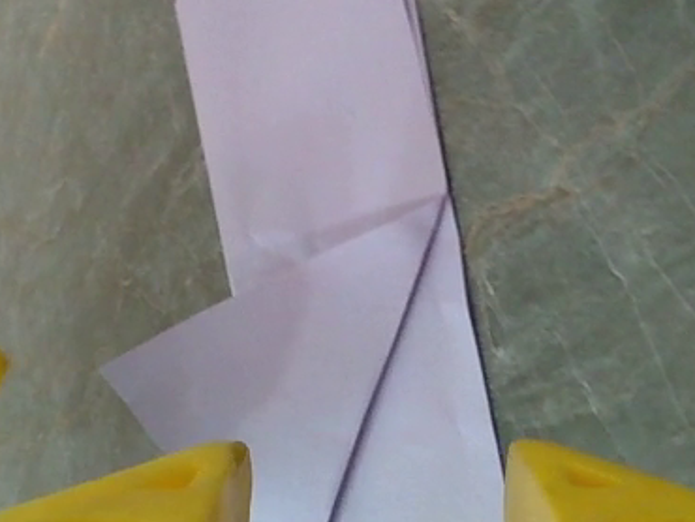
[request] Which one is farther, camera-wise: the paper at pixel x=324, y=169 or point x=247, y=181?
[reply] point x=247, y=181
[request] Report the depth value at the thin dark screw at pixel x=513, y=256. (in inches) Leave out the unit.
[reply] not found
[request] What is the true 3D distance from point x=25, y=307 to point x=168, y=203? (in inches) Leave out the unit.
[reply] 8.5
